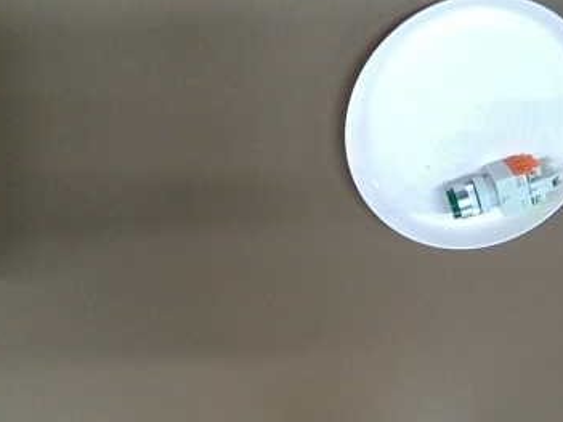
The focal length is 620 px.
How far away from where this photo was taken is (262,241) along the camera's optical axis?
50.3cm

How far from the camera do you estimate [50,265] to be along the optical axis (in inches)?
20.43

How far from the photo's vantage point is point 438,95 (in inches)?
17.69

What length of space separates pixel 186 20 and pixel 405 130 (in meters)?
0.172

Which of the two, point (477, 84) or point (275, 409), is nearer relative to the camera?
point (477, 84)

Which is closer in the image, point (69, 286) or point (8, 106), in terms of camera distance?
point (8, 106)

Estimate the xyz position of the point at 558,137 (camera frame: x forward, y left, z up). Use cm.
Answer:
(45.6, -20.6, 5.5)

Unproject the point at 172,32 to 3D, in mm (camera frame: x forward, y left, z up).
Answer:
(447, 75, 122)

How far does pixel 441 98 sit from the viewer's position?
45.0cm

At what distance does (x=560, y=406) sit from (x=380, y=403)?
0.170 metres

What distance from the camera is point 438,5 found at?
0.419 meters

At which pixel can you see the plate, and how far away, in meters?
[475,76], 0.443 meters

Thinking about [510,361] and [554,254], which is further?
[510,361]

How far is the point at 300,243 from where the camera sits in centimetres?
50.2

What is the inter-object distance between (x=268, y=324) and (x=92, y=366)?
165 millimetres

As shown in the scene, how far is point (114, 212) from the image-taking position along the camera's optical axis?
19.62 inches

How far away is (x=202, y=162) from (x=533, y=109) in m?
0.248

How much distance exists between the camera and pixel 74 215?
501 mm
